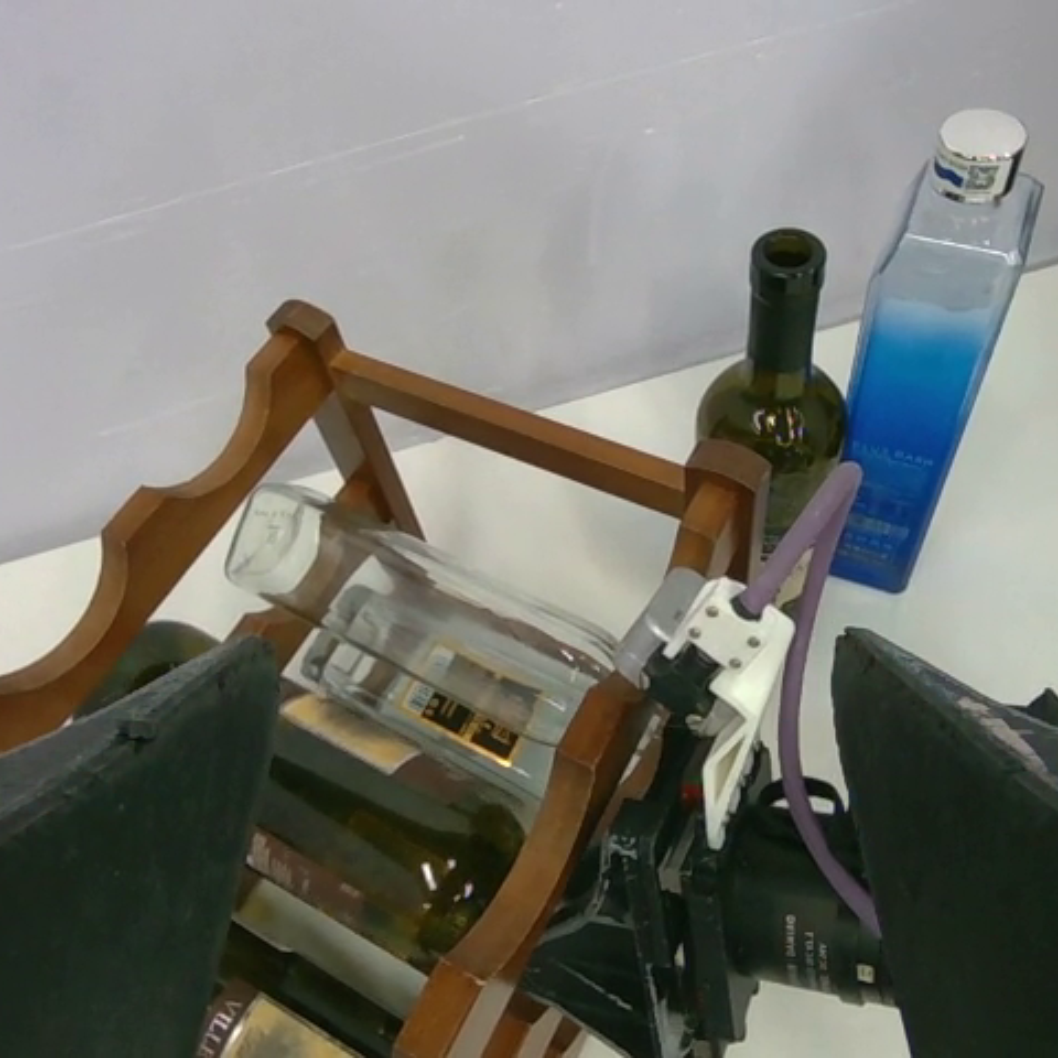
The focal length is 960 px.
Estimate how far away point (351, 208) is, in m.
0.574
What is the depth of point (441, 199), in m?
0.586
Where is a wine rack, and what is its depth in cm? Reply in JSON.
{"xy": [166, 519], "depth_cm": 38.5}
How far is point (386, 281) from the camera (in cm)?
62.1
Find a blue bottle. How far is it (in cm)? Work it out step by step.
Location: (933, 353)
Opposite edges: (861, 324), (986, 369)
Span in the image = √((986 − 861)² + (369 − 324)²) = 133 px
Physical span ≈ 6.1 cm
Distance = focal length × physical span / span in the image = 960 × 6.1 / 133 = 44.0 cm
